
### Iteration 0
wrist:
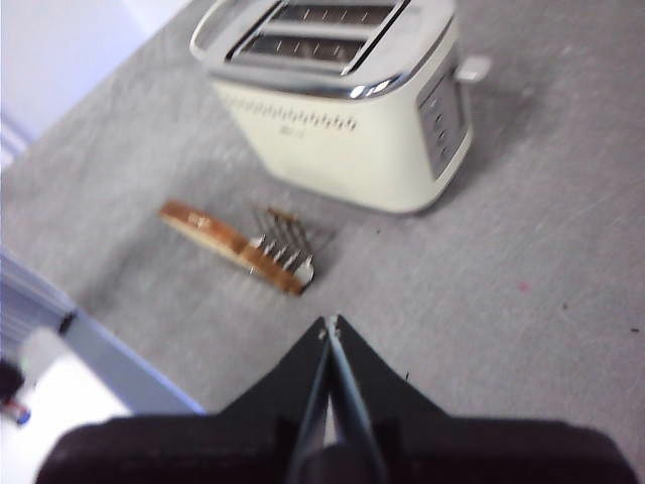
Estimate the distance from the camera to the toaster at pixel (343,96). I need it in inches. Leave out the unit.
14.6
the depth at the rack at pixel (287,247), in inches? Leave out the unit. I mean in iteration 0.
20.8

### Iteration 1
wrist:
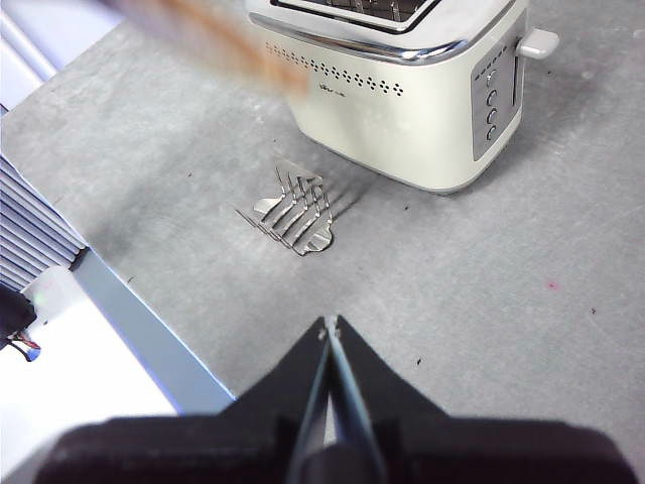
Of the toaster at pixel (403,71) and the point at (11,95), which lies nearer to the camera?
toaster at pixel (403,71)
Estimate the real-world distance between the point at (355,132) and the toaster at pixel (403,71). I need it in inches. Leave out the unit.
4.8
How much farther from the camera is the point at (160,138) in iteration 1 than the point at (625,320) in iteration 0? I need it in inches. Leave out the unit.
11.6

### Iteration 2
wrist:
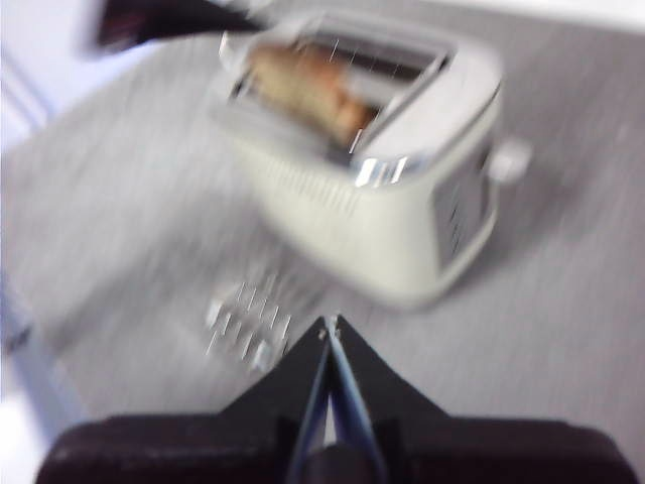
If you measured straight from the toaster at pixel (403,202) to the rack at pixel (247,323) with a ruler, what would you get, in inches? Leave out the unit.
9.3

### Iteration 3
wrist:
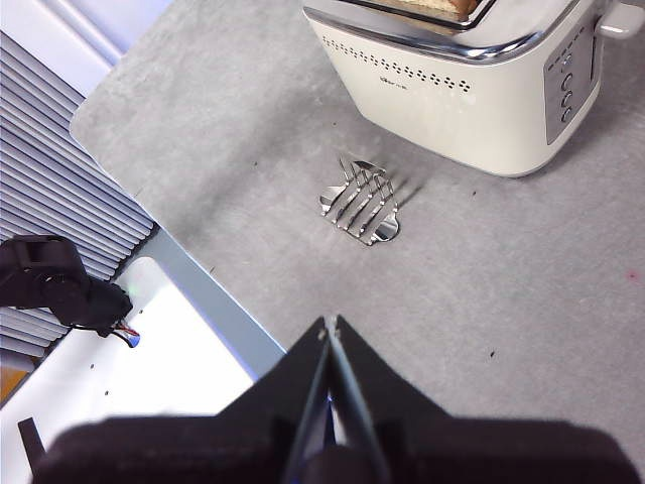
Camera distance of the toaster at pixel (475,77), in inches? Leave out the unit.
13.1
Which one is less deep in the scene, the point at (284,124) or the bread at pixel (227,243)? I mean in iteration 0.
bread at pixel (227,243)
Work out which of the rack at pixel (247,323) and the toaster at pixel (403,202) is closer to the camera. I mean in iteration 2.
toaster
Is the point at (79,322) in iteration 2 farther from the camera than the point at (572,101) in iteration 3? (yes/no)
yes
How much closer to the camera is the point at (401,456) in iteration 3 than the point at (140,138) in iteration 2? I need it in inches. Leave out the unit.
27.0
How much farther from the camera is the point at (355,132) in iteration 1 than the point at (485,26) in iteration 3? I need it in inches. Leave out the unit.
5.5
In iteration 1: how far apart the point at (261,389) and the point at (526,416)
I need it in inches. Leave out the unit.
12.8
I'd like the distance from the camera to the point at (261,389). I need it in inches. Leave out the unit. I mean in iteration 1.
3.5
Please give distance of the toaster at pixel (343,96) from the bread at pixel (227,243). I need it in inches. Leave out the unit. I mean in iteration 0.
6.2
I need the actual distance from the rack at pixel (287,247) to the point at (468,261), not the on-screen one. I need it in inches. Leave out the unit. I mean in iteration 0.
8.0
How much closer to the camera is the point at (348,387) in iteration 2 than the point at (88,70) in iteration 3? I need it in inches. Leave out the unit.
49.4
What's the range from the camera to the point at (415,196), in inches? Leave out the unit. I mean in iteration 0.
18.1
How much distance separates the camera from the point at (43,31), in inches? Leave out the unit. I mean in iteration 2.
48.3
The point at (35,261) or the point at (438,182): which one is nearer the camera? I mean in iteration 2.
point at (438,182)
